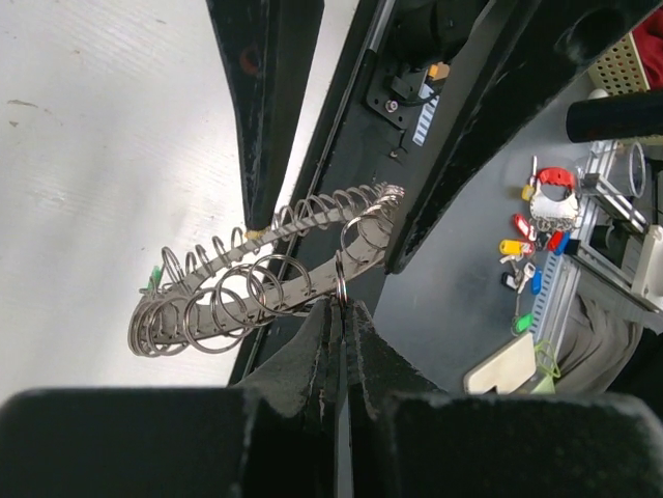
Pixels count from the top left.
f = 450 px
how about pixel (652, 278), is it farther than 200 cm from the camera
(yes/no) No
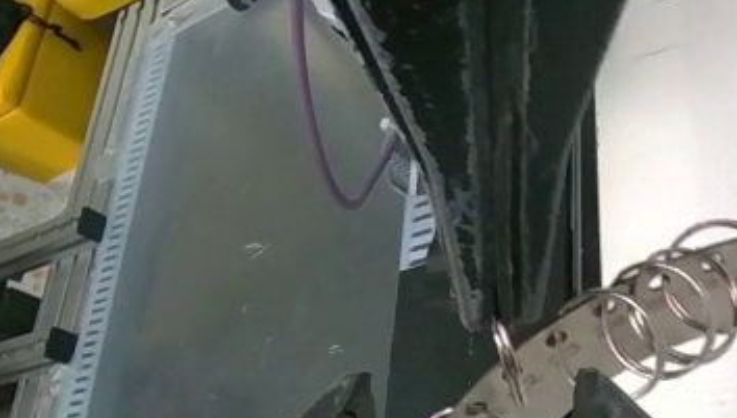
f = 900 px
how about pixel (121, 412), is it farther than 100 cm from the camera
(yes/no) No
